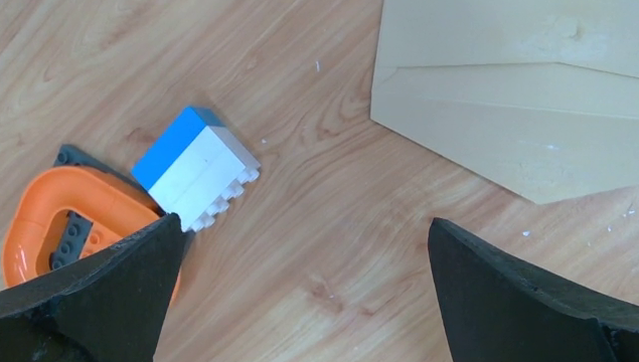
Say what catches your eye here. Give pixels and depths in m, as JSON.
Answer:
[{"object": "blue-and-white brick", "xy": [197, 165], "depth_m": 0.286}]

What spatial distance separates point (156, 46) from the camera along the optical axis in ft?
1.05

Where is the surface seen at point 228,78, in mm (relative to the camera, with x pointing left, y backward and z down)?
(65, -311, -74)

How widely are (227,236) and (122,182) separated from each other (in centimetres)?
8.8

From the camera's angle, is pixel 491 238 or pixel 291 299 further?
pixel 291 299

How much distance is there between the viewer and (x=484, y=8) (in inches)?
10.78

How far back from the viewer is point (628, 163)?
0.26 m

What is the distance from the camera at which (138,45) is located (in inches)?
12.73

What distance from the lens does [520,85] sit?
0.27m

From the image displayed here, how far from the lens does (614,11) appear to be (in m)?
0.26

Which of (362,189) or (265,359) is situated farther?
(265,359)

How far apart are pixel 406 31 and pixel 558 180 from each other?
134 millimetres

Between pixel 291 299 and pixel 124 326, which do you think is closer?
pixel 124 326

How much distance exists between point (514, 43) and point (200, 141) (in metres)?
0.21

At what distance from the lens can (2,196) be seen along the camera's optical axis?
0.36 m

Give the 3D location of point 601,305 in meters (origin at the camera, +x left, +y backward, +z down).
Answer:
(-0.051, -0.080, 0.023)

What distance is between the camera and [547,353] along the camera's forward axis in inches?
3.10

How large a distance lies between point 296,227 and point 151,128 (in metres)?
0.13
